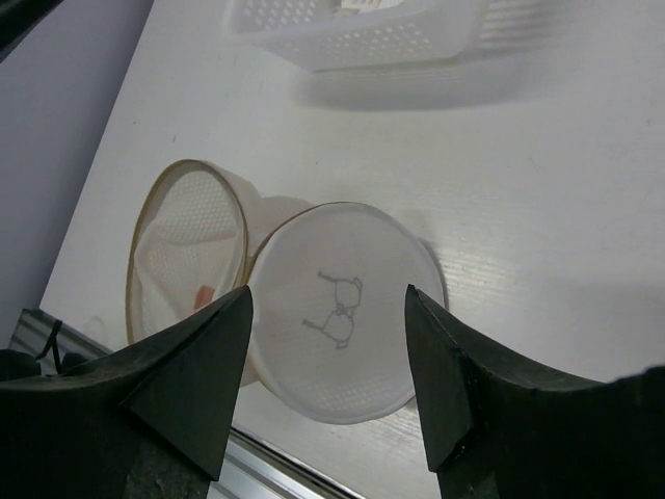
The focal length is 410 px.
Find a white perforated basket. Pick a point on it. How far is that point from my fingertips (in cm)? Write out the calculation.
Where the fingertips would meet: at (326, 298), depth ≈ 14.9 cm
White perforated basket: at (303, 31), depth ≈ 34.4 cm
Forward = object depth - fingertip depth = 34.4 - 14.9 = 19.5 cm
Right of the fingertips ≈ -2.6 cm
Down from the fingertips ≈ -20.1 cm
Distance = √(forward² + right² + down²) = √(19.5² + (-2.6)² + (-20.1)²) = 28.1 cm
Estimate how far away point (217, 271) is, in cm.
35.3
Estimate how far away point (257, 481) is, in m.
0.38
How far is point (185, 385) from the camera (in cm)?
8.9
